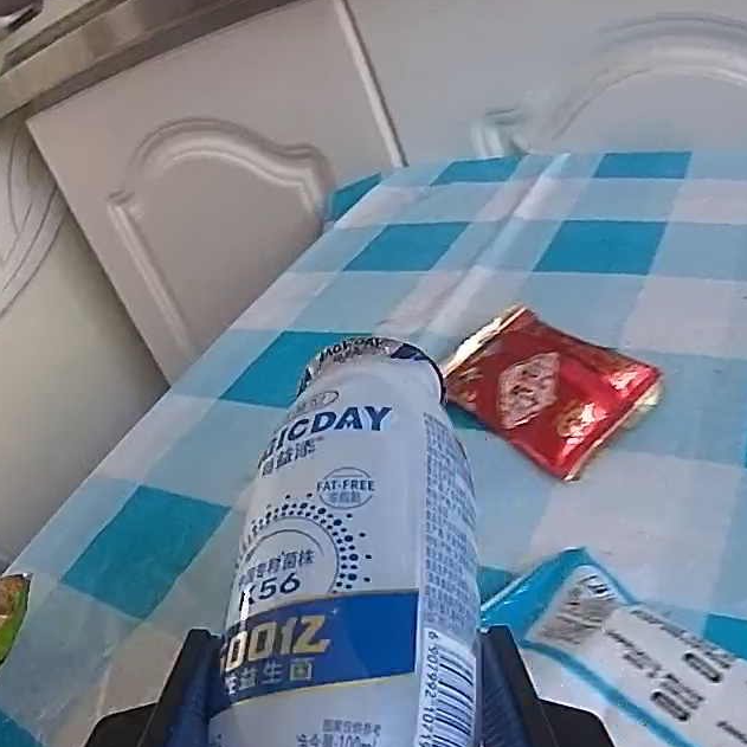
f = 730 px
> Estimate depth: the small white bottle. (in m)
0.087 meters
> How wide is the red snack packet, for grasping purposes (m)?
0.044 meters
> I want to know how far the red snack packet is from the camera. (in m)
0.242 meters
